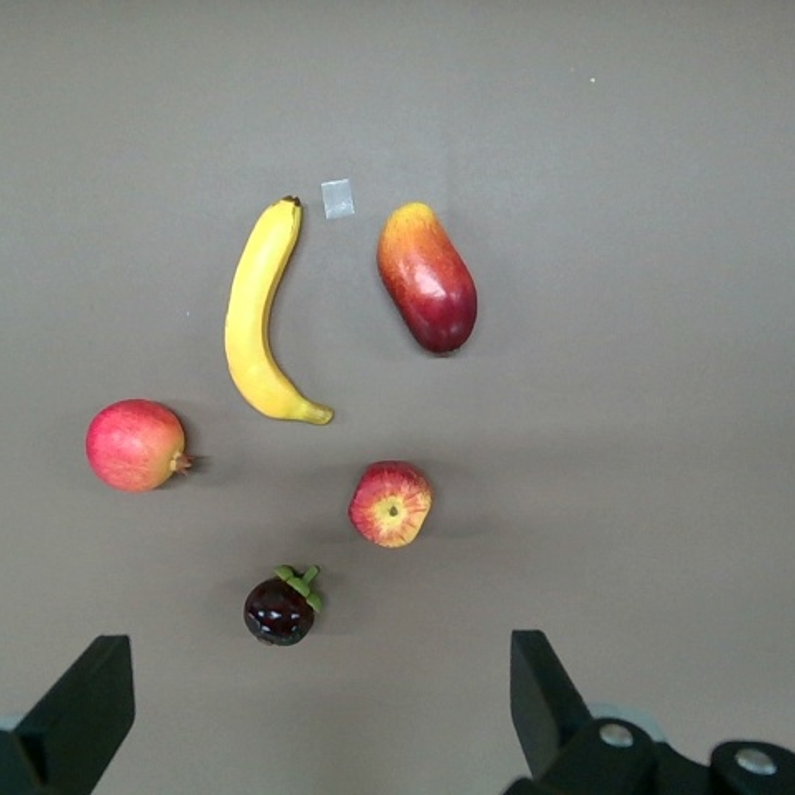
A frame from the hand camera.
[request] How far would my fingertips travel in a straight line to get to the apple near (391, 496), in inches?
[reply] approximately 13.8 inches
[request] From the camera, how far is the small grey tape square, in inches?
[reply] approximately 21.2 inches
[request] Give the vertical distance between the gripper's pointing direction and the banana in the hand-mounted camera view. [inches]
[reply] 2.0 inches up
[request] What lateral offset separates the banana from the gripper's fingertips, in inches?
[reply] 3.1 inches to the left
[request] how far till the fingertips are even with the banana
[inches]
[reply] approximately 14.8 inches
